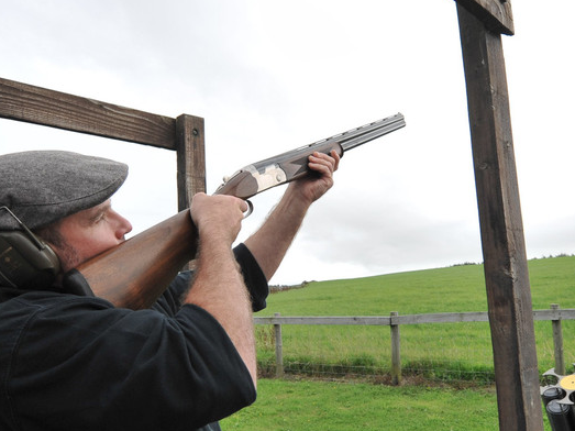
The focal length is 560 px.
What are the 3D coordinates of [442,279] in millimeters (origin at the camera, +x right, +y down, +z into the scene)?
(10179, 4257, 36744)

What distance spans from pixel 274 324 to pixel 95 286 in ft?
34.3

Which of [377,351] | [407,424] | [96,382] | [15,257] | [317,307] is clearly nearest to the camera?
[96,382]

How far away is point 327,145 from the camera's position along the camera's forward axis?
2784mm

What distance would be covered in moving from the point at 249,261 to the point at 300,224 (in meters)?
0.34

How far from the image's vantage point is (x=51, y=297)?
145 cm

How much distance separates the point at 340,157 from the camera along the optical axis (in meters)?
2.84

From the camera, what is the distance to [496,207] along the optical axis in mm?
2426

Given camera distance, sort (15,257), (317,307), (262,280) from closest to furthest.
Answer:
(15,257), (262,280), (317,307)

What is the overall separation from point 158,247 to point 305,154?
44.1 inches

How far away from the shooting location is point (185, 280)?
8.21 feet

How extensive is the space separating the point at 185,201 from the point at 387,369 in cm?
807

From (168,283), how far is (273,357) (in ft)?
36.6

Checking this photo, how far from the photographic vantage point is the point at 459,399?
8.45 meters

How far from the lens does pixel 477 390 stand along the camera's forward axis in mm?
8919

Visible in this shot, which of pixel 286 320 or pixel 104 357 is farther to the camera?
pixel 286 320

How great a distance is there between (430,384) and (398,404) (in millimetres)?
1433

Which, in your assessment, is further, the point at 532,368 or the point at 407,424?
the point at 407,424

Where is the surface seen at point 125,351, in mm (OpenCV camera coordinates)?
(-360, 304, 1246)

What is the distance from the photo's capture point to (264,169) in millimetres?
2480

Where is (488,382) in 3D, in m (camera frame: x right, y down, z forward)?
(3.32, 2.75, 9.19)

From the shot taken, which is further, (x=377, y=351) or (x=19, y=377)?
(x=377, y=351)

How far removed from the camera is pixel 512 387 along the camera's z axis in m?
2.37
